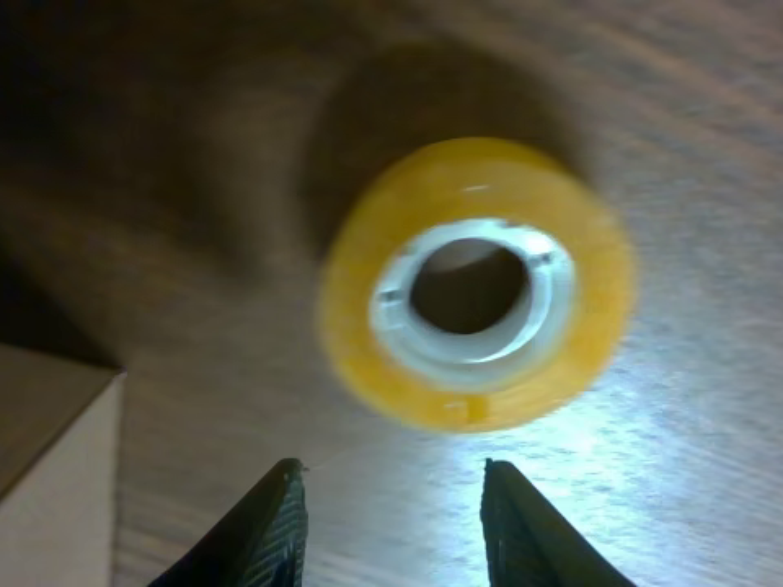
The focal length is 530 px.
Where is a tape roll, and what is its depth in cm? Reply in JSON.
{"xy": [475, 188], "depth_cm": 9.5}
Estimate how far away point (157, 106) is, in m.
0.101
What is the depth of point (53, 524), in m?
0.111
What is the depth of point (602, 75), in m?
0.095
